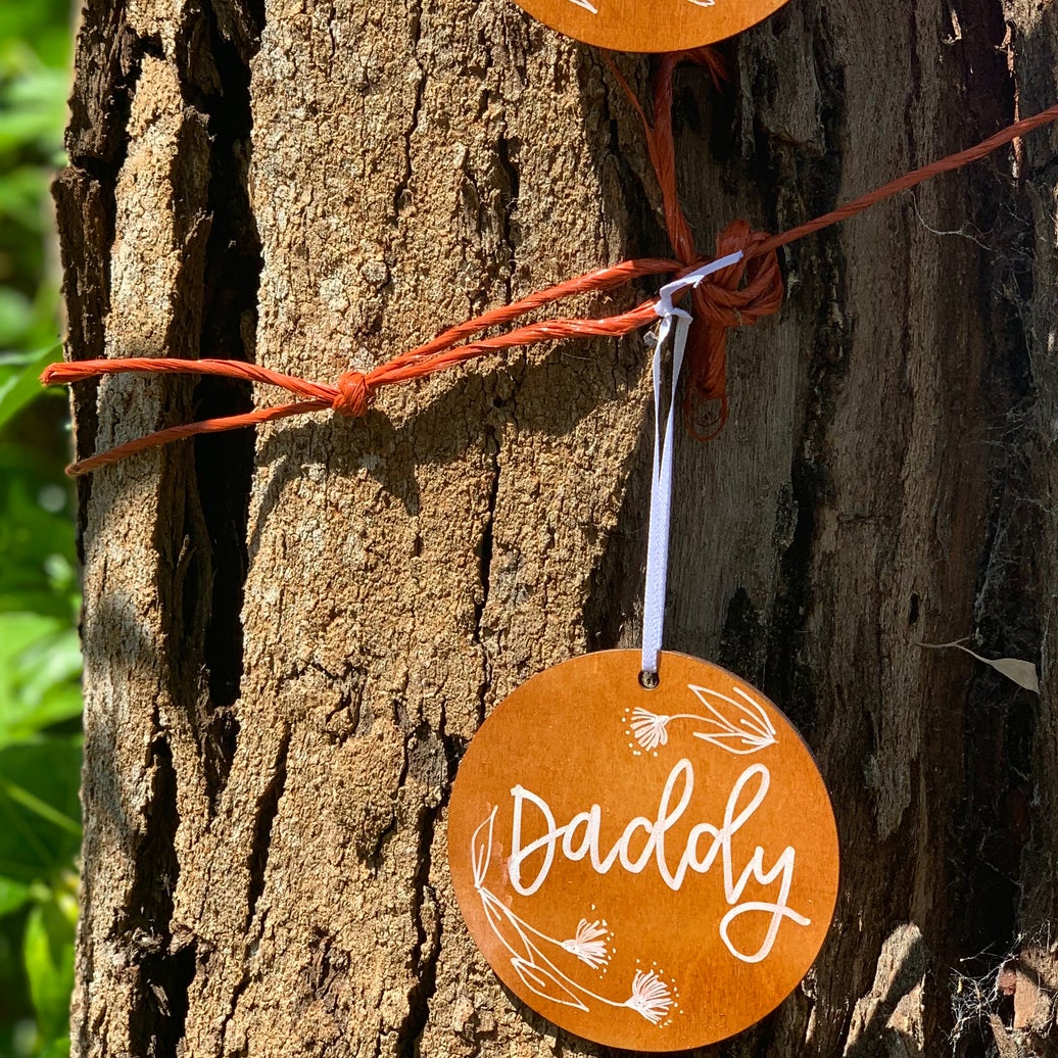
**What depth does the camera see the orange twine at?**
52.2 cm

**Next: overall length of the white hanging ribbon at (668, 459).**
8.6 cm

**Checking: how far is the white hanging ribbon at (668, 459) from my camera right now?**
51.5 cm

